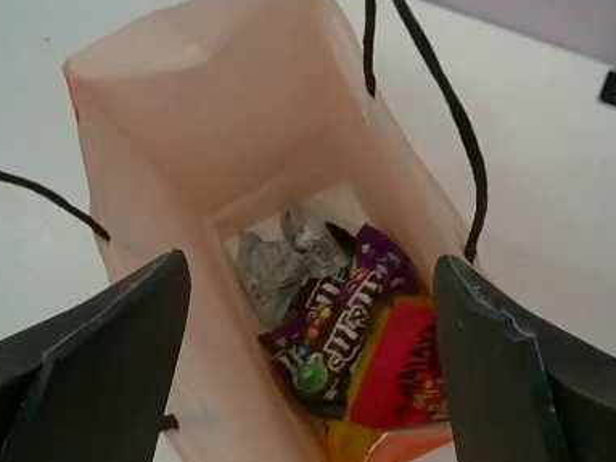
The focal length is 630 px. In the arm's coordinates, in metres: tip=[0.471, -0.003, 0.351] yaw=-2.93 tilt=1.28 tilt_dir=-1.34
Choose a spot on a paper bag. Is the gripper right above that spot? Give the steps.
Paper bag: at (224, 108)
Going straight down, the gripper lands at: (358, 391)
Gap right in the picture ≈ -0.062 m
Gap up in the picture ≈ 0.126 m
Picture right, in the arm's axes = (cos(yaw), sin(yaw)) = (cos(-2.93), sin(-2.93)) = (-0.978, -0.210)
Picture up, in the arm's axes = (-sin(yaw), cos(yaw)) = (0.210, -0.978)
Move = gap right * picture right + gap up * picture up = -0.062 * (-0.978, -0.210) + 0.126 * (0.210, -0.978) = (0.087, -0.110) m
Goal = tip + move = (0.471, -0.003) + (0.087, -0.110) = (0.558, -0.113) m
Distance to move = sqrt(0.087^2 + (-0.110)^2) = 0.140 m
Lined up (within 0.02 m)? 0.140 >= 0.02, so no
